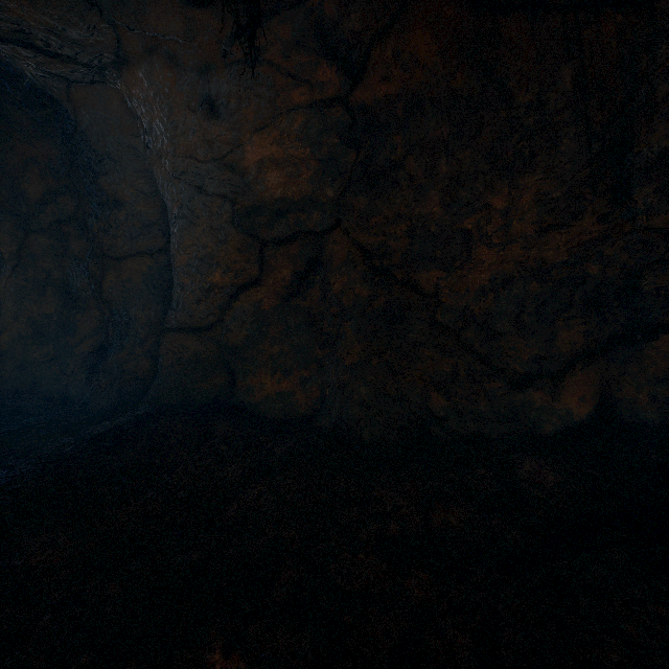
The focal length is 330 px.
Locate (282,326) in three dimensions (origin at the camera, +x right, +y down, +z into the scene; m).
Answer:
(-0.73, -0.11, 4.73)

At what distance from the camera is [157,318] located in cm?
533

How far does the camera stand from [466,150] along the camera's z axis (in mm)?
3697

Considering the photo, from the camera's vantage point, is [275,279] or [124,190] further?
[124,190]

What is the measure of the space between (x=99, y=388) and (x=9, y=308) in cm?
282

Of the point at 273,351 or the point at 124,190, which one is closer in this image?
the point at 273,351

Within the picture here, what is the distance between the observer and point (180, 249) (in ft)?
17.0

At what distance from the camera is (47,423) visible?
438cm

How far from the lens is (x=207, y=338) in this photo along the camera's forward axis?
5004 millimetres

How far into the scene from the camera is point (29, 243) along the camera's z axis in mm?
6047

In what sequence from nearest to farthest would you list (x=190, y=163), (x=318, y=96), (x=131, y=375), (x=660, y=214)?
(x=660, y=214), (x=318, y=96), (x=190, y=163), (x=131, y=375)

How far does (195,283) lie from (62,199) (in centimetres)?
324

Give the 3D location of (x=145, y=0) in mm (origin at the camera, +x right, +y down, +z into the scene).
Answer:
(-2023, -3580, 3586)

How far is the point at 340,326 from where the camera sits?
435 cm

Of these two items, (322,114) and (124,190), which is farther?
(124,190)

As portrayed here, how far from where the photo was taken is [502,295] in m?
4.12

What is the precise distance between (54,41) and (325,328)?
4.46 meters

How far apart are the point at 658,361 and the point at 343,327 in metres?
3.54

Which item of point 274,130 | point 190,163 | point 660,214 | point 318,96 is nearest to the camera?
point 660,214

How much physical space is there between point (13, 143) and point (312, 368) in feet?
20.1

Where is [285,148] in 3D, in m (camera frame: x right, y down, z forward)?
(-0.64, -2.46, 4.44)

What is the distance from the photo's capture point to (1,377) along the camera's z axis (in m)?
5.76

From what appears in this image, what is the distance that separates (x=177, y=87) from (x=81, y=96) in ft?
5.21
